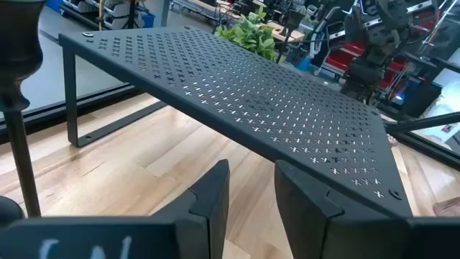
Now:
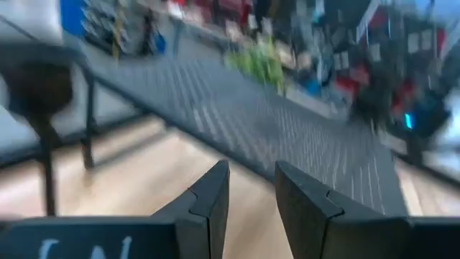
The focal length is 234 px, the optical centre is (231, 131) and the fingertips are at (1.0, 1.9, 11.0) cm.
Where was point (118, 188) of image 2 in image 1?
[106, 165]
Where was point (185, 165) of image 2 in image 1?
[179, 140]
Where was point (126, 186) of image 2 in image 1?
[115, 163]
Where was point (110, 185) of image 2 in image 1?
[98, 163]
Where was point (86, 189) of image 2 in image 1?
[72, 167]
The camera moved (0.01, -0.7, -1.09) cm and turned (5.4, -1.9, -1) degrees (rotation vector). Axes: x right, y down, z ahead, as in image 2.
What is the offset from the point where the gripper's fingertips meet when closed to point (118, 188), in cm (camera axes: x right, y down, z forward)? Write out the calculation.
Match in image 1: (106, 165)
Lens distortion: small
With the camera's turn undone = (106, 165) rotated by (-5.4, 1.9, 1) degrees = (113, 185)
Shift in x = 113 − 118 = -5 px, too small to triangulate
Estimated depth ≈ 28.6 cm
Right of the camera ≈ -14.0 cm
Down from the camera ≈ 7.1 cm
From the fingertips = (right, down, depth) − fingertips = (-14.0, 7.1, 28.6) − (1.0, 1.9, 11.0) = (-15.0, 5.2, 17.6) cm
Between the fingers? no
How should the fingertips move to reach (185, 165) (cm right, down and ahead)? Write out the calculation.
Match in image 1: (179, 140)
Lens distortion: small
With the camera's turn undone = (179, 140) rotated by (-5.4, 1.9, 1) degrees = (186, 161)
Shift in y = 161 − 165 = -4 px, too small to triangulate
Estimated depth ≈ 36.0 cm
Right of the camera = (x − centre x) × depth / focal length = (185 − 231) × 36.0 / 234 = -7.1 cm
Down from the camera = (y − centre y) × depth / focal length = (165 − 131) × 36.0 / 234 = 5.2 cm
From the fingertips = (right, down, depth) − fingertips = (-7.1, 5.2, 36.0) − (1.0, 1.9, 11.0) = (-8.1, 3.3, 25.0) cm
Between the fingers? no
